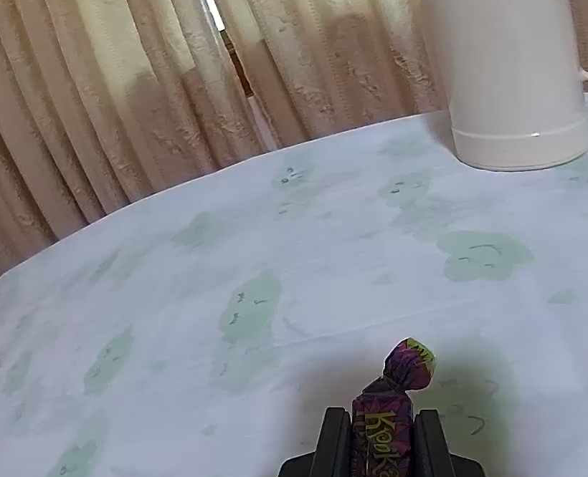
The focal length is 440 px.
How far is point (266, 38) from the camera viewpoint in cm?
78.1

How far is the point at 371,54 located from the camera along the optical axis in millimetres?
856

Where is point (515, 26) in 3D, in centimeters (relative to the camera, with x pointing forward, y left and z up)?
(26.4, -15.0, 16.2)

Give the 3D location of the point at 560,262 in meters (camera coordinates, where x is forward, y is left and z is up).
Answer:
(0.203, -0.140, -0.009)

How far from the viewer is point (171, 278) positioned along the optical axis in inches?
14.90

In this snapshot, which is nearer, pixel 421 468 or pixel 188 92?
pixel 421 468

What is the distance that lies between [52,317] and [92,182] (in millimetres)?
654

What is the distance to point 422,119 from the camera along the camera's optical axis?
0.45 m

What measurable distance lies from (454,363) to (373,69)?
812 mm

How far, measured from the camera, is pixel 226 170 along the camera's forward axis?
1.653 feet

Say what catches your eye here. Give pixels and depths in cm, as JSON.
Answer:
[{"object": "purple twist-wrapped candy", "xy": [384, 467], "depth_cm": 9.6}]

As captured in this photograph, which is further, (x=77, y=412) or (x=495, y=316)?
(x=77, y=412)

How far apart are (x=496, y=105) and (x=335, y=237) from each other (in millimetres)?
161

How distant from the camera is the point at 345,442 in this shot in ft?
0.32

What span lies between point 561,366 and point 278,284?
190 millimetres

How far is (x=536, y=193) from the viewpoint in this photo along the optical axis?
27.3cm

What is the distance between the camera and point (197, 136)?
3.022 ft

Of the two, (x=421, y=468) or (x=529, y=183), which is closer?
(x=421, y=468)
